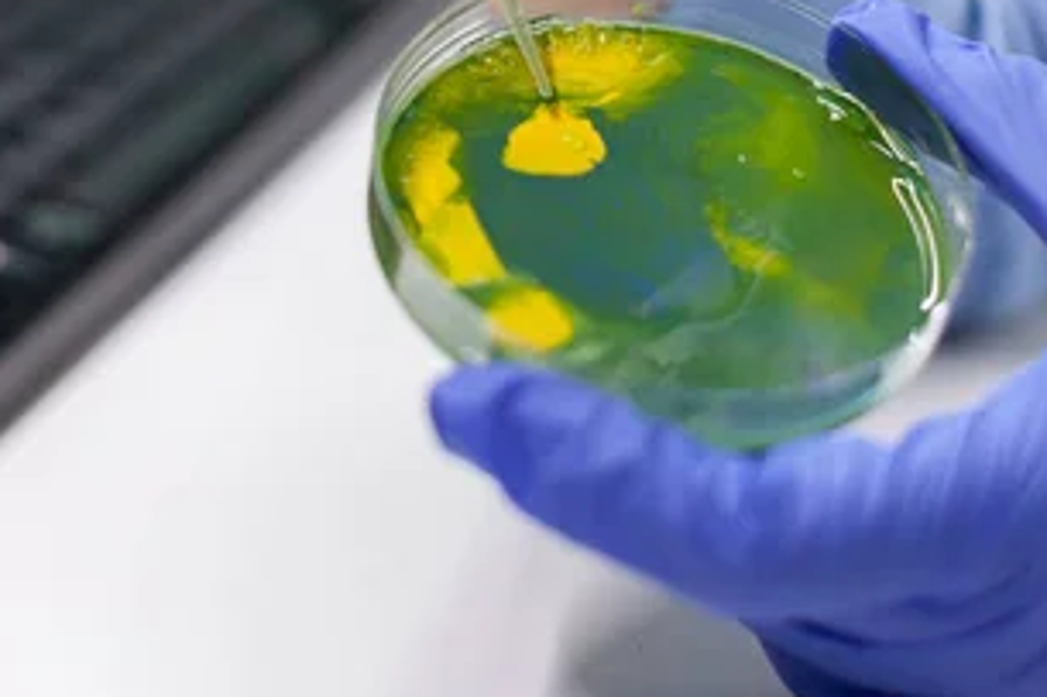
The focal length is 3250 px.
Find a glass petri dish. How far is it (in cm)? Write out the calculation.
Location: (674, 200)
Opposite edges: (379, 125), (962, 276)
Apparent span = sqrt((962 - 379)^2 + (276 - 125)^2) = 602 px
Real span: about 8.0 cm
Distance from the camera = focal length * real span / apparent span = 3250 * 8.0 / 602 = 43.2 cm
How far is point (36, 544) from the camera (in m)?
0.50
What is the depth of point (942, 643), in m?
0.43
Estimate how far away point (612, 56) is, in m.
0.46
